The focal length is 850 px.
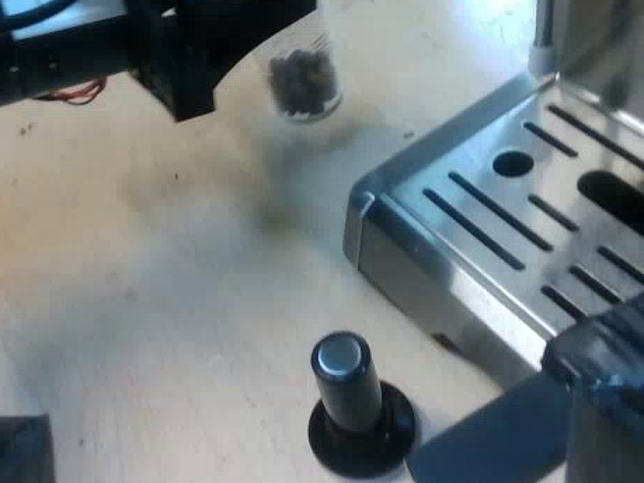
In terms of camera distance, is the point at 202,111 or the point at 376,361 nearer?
the point at 202,111

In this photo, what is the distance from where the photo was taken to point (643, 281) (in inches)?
14.19

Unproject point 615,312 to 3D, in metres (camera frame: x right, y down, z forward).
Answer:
(0.077, 0.019, 0.229)

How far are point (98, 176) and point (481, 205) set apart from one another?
265 millimetres

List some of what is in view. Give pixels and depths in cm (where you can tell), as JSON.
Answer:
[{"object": "table", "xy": [117, 336], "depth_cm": 46.2}, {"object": "glass", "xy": [300, 47]}, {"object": "black knob", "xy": [351, 406], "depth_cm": 35.6}]

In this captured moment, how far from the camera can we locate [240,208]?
0.508 m

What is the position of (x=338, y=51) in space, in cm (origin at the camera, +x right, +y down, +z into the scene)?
(1.1, -12.9, 58.7)

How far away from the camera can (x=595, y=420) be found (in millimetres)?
102

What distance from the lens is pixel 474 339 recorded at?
37.9 cm

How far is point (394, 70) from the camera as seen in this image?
1.847 ft

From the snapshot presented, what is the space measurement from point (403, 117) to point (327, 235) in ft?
0.330

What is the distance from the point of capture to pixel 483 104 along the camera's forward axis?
45.1cm

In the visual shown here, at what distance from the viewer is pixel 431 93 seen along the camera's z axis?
1.778 feet

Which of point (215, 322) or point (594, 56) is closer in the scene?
point (594, 56)

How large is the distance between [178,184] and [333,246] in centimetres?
11.7

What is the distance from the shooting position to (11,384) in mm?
454

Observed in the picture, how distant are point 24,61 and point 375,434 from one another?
22.3cm

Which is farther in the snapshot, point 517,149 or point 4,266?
point 4,266
